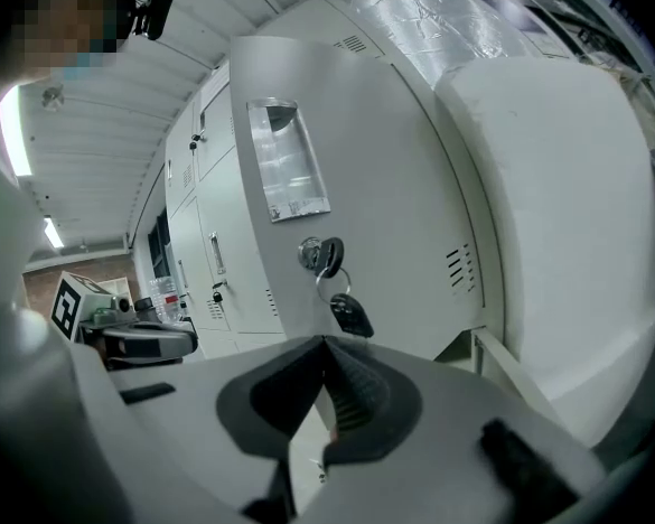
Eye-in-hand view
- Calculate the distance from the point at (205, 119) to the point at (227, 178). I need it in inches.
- 11.7 in
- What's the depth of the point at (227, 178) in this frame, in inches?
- 13.5 in
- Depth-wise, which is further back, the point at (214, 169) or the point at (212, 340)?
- the point at (212, 340)
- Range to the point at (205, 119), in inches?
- 14.2 in
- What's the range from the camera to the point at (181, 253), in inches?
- 19.5 in
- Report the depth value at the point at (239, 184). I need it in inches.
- 13.0 in
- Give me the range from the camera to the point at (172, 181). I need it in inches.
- 19.0 in
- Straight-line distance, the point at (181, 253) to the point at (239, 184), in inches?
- 15.6 in
